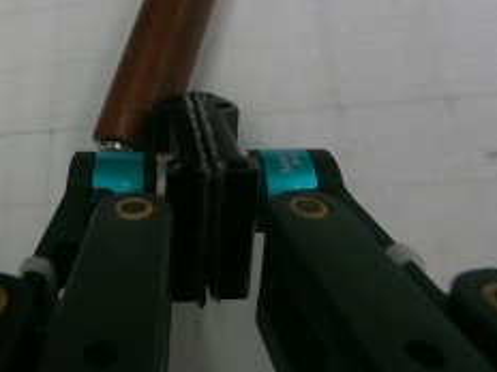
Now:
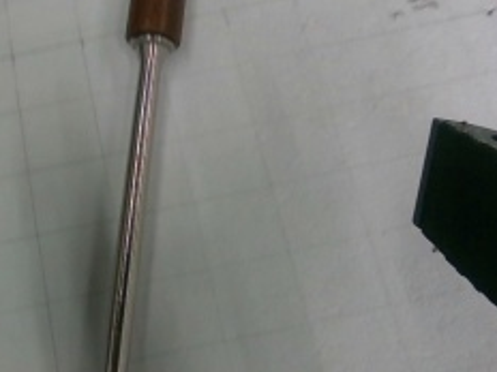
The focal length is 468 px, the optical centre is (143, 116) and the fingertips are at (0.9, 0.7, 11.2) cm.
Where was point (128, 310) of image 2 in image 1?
out of view
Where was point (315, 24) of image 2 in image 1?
[367, 153]
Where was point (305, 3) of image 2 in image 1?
[355, 120]
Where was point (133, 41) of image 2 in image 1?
[102, 144]
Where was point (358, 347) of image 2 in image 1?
out of view
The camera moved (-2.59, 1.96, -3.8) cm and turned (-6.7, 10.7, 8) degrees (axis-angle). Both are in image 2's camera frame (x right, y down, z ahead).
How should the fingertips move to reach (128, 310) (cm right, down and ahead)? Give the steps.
In image 1: out of view, so can't triangulate
Estimated depth ≈ 13.0 cm
Right of the camera = (x − centre x) × depth ÷ focal length = (128 − 143) × 13.0 ÷ 468 = -0.4 cm
Down from the camera = (y − centre y) × depth ÷ focal length = (310 − 116) × 13.0 ÷ 468 = 5.4 cm
From the fingertips = (right, down, depth) − fingertips = (-0.4, 5.4, 13.0) − (0.9, 0.7, 11.2) = (-1.3, 4.7, 1.8) cm
Between the fingers? no
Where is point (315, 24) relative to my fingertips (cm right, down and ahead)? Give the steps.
In image 1: (367, 153)
Lens distortion: small
Without the rotation = (367, 153) rotated by (6.7, -10.7, -8) degrees = (267, 74)
Shift in y = 74 − 24 = 50 px
Pixels from centre = 74 − 116 = -42 px
Depth = (focal length × move down − pixels from centre × move ahead) ÷ shift = (468 × 1.96 − (-42) × (-3.8)) ÷ 50 = (917.28 − 159.6) ÷ 50 = 757.68 ÷ 50 = 15.2 cm
Right of the camera = (x − centre x) × depth ÷ focal length = (315 − 143) × 15.2 ÷ 468 = 5.6 cm
Down from the camera = (y − centre y) × depth ÷ focal length = (24 − 116) × 15.2 ÷ 468 = -3.0 cm
From the fingertips = (right, down, depth) − fingertips = (5.6, -3.0, 15.2) − (0.9, 0.7, 11.2) = (4.7, -3.7, 4.0) cm
Between the fingers? no
